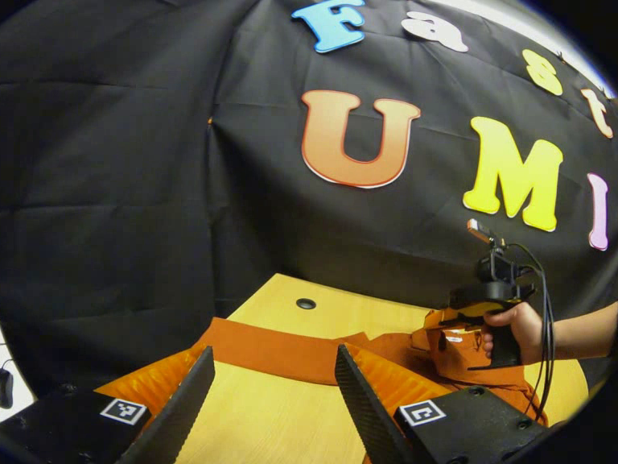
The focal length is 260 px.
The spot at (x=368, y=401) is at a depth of 8 centimeters.
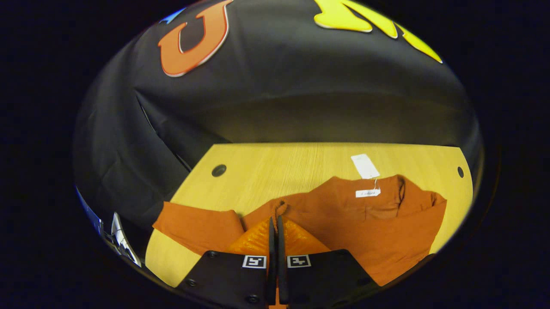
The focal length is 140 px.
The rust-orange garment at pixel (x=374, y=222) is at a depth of 18 centimeters.
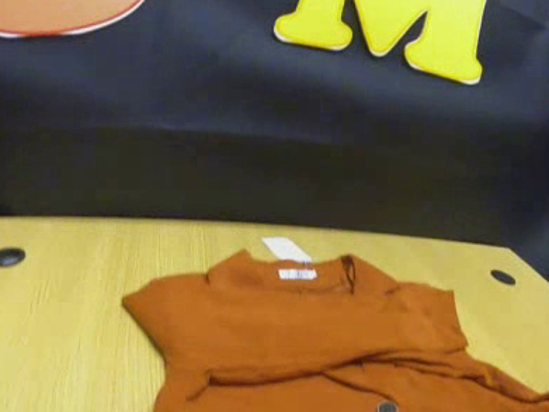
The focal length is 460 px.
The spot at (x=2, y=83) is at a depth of 52 centimeters.
